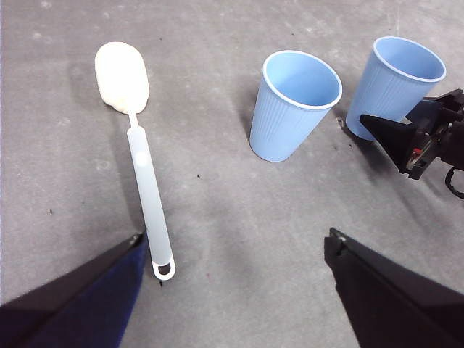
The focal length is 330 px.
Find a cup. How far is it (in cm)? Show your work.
Location: (300, 87)
Opposite edges: (287, 158), (307, 54)
Apparent span = sqrt((307 - 287)^2 + (158 - 54)^2) = 106 px
Physical span: about 11.3 cm
Distance = focal length * physical span / apparent span = 330 * 11.3 / 106 = 35.2 cm
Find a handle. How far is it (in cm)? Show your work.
Location: (150, 199)
Opposite edges: (135, 125), (166, 279)
Apparent span = sqrt((166 - 135)^2 + (279 - 125)^2) = 157 px
Physical span: about 16.1 cm
Distance = focal length * physical span / apparent span = 330 * 16.1 / 157 = 33.8 cm
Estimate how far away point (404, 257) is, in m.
0.358
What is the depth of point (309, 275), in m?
0.323
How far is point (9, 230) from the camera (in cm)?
28.4
